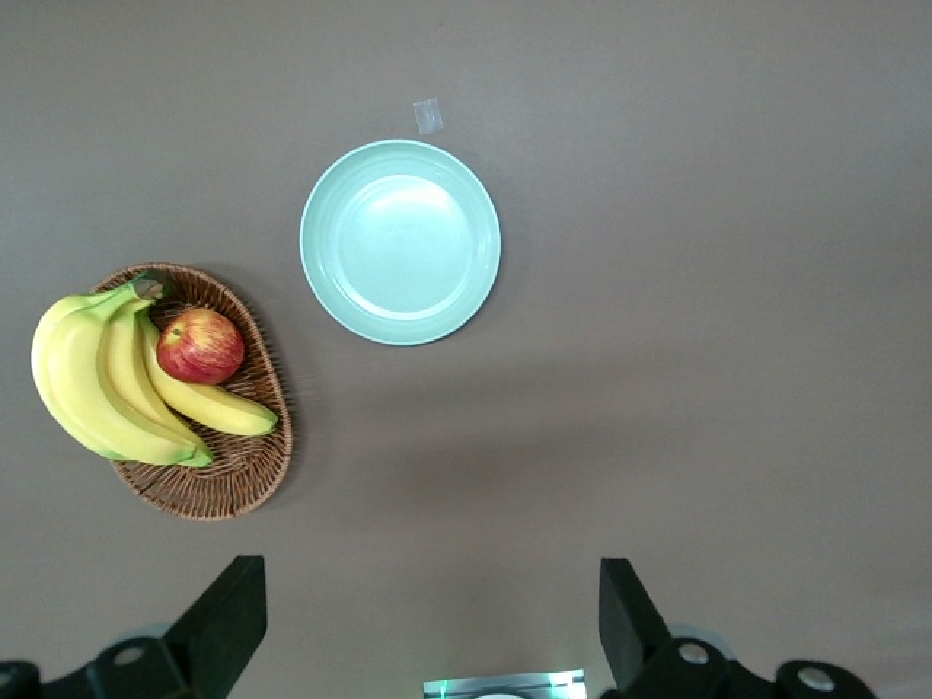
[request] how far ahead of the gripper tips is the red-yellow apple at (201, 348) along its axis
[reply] 364 mm.
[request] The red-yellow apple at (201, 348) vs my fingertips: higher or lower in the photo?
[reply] Higher.
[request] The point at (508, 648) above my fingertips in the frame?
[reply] No.
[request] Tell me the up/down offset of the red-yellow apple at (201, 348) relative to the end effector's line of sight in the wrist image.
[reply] 37 mm up.
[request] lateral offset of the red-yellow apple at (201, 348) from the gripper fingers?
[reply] 241 mm to the left.
